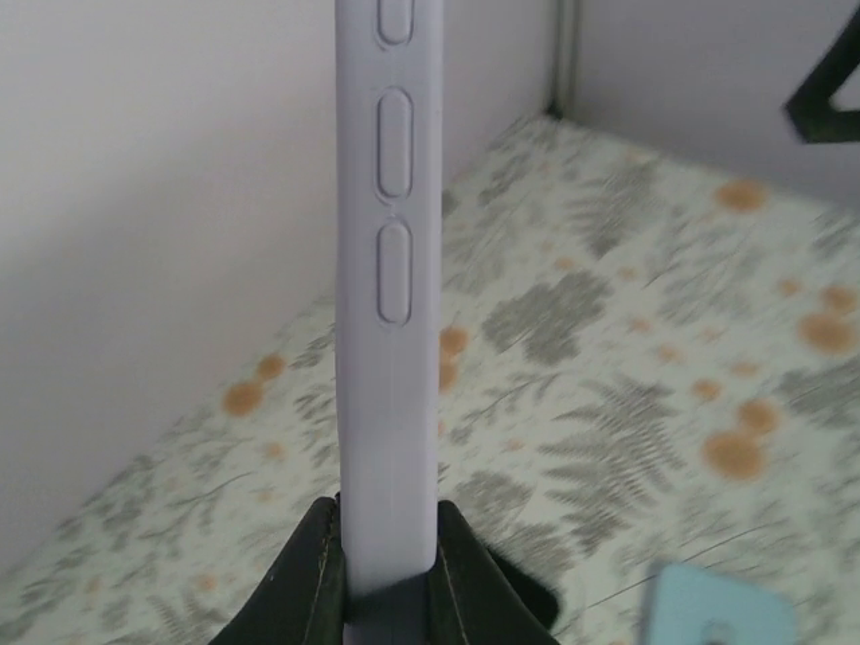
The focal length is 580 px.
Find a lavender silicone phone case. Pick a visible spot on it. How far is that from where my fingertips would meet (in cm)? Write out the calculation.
Where the fingertips would meet: at (387, 531), depth ~ 9.5 cm
Lavender silicone phone case: at (387, 305), depth ~ 6.8 cm
Forward = object depth - fingertip depth = 6.8 - 9.5 = -2.7 cm
Right of the fingertips ~ 0.0 cm
Down from the fingertips ~ -3.6 cm
Straight-line distance = sqrt(forward**2 + right**2 + down**2) = sqrt((-2.7)**2 + 0.0**2 + (-3.6)**2) = 4.5 cm
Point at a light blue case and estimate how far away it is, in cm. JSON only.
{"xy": [711, 610], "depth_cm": 36.3}
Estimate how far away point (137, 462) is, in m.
0.526
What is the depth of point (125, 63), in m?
0.364
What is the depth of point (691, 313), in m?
0.513
